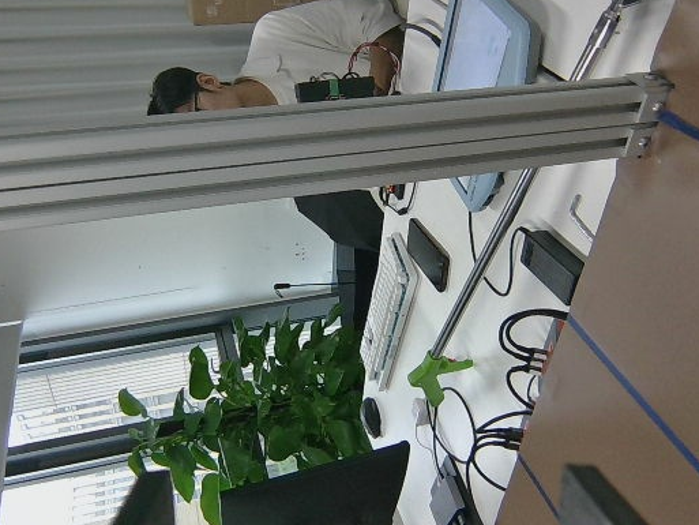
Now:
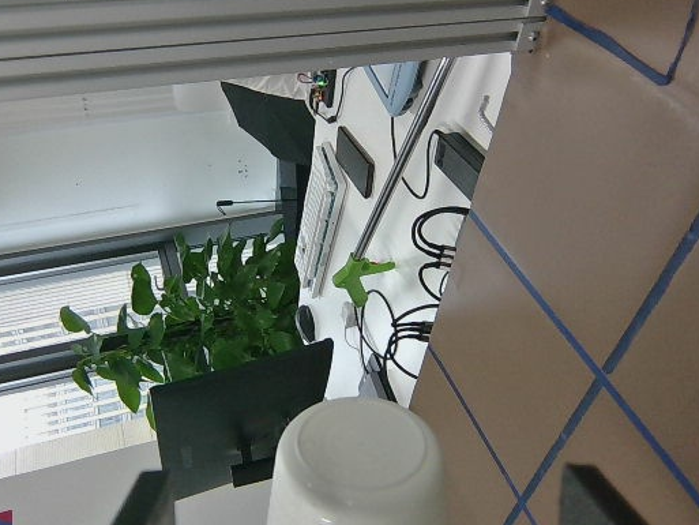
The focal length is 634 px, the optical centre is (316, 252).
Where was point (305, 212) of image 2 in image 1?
[373, 302]
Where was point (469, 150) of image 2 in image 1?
[559, 249]
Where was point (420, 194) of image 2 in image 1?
[502, 291]
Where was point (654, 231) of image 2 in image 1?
out of view
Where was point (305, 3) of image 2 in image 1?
[413, 117]
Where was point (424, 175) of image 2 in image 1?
[507, 272]
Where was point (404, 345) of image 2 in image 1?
[488, 453]
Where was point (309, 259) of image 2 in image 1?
[377, 351]
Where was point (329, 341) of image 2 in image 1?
[405, 444]
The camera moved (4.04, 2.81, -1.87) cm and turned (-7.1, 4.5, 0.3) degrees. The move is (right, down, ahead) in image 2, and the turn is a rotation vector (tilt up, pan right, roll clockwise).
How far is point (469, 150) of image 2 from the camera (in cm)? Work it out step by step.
Match in image 1: (559, 249)
Lens distortion: small
With the camera's turn undone = (559, 249) rotated by (7.1, -4.5, -0.3) degrees = (505, 170)
Disparity in x = 505 - 469 = 36 px
Pixels from centre = 505 - 316 = 189 px
Depth = (focal length * move right - pixels from centre * move ahead) / disparity = (634 * 4.04 - 189 * (-1.87)) / 36 = (2561.36 - (-353.43)) / 36 = 2914.79 / 36 = 81.0 cm
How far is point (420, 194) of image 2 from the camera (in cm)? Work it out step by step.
Match in image 1: (502, 291)
Lens distortion: small
With the camera's turn undone = (502, 291) rotated by (7.1, -4.5, -0.3) degrees = (449, 211)
Disparity in x = 449 - 420 = 29 px
Pixels from centre = 449 - 316 = 133 px
Depth = (focal length * move right - pixels from centre * move ahead) / disparity = (634 * 4.04 - 133 * (-1.87)) / 29 = (2561.36 - (-248.71)) / 29 = 2810.07 / 29 = 96.9 cm
